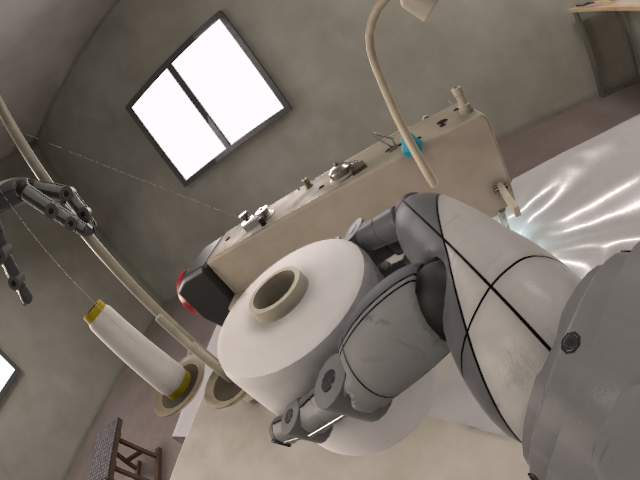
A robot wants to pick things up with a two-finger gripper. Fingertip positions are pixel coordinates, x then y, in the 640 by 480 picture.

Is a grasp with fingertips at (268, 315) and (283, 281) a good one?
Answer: No

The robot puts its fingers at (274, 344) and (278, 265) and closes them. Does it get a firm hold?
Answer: Yes

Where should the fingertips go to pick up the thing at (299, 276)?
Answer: [[241, 331], [319, 261]]

